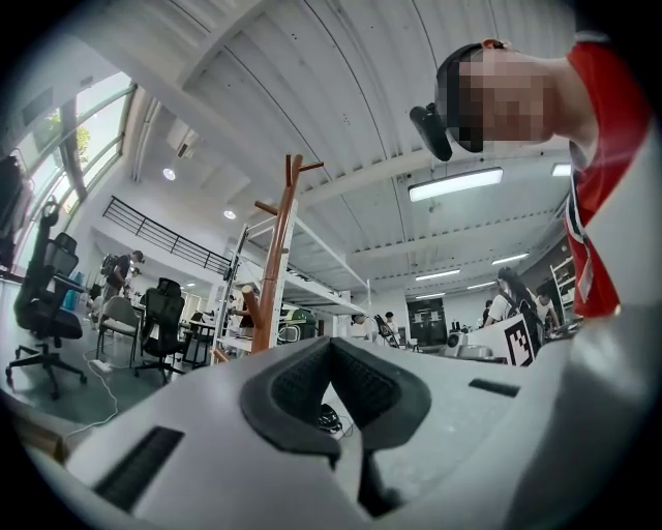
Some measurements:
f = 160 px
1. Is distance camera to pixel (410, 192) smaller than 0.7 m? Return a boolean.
False
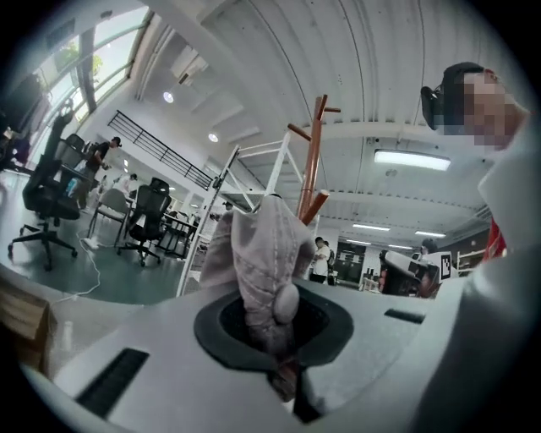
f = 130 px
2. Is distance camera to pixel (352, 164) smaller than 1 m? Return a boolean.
False
